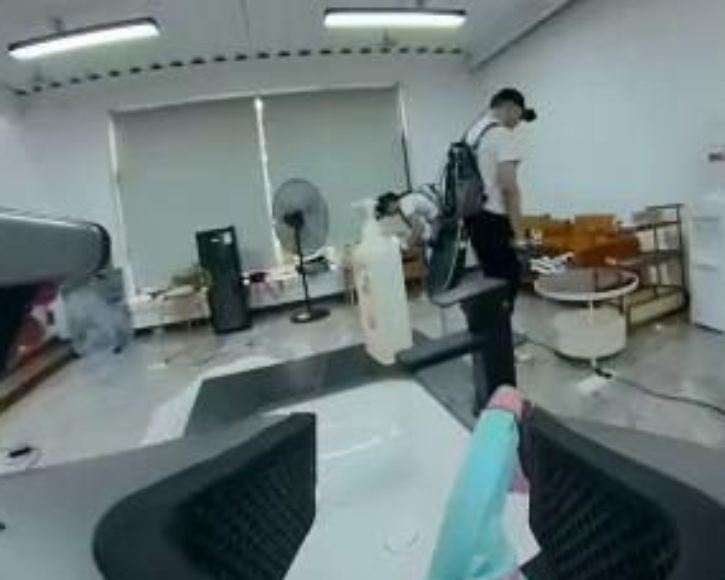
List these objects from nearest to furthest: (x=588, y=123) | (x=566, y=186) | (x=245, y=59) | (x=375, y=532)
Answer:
(x=375, y=532)
(x=588, y=123)
(x=566, y=186)
(x=245, y=59)

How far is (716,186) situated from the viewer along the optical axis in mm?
1662

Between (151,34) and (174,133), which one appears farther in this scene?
(174,133)

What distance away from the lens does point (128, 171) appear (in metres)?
3.904

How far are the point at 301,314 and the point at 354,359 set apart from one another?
132.47 inches

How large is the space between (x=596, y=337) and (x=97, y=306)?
422.9cm

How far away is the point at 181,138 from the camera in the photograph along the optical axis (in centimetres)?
393.3

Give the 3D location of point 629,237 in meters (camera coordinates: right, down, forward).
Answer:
(1.974, -0.335, 2.406)

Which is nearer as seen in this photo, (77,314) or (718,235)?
(718,235)

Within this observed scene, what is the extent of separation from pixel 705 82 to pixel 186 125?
481.3 cm

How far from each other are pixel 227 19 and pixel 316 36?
97.9 cm

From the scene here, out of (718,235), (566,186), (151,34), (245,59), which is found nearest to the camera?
(718,235)

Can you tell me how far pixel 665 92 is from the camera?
1978mm

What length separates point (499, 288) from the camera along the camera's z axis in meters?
0.456

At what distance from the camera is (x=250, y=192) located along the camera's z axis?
4.204 m

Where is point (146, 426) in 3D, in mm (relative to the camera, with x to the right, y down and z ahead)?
(-1272, 816, 2163)

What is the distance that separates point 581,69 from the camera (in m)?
2.666

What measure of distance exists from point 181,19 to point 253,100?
4.304ft

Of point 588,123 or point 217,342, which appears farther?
point 217,342

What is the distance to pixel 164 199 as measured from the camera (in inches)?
159.42

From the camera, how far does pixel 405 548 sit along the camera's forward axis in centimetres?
36.5

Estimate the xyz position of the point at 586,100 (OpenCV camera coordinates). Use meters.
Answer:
(1.951, -1.643, 2.729)

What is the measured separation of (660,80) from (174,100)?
15.284ft
